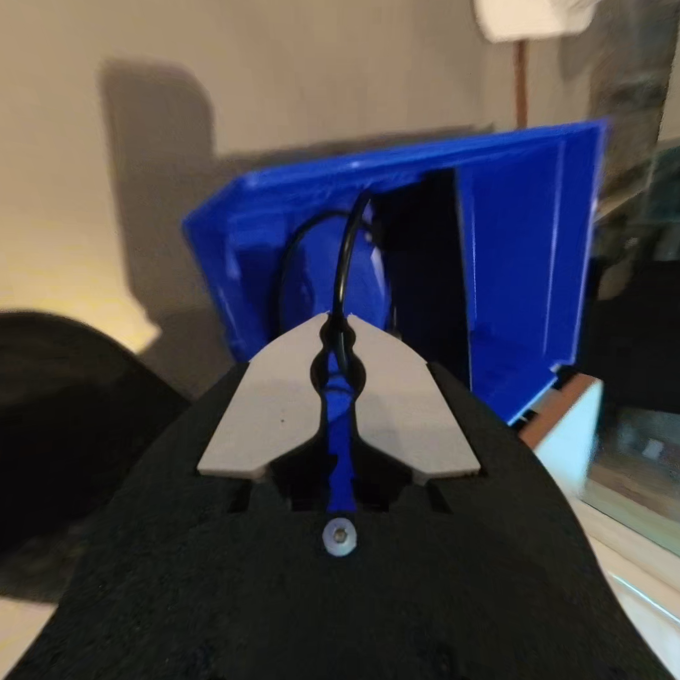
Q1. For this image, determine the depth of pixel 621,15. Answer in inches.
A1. 65.9

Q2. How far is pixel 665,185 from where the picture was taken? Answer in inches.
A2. 104.7

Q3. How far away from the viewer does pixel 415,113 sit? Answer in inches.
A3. 9.4

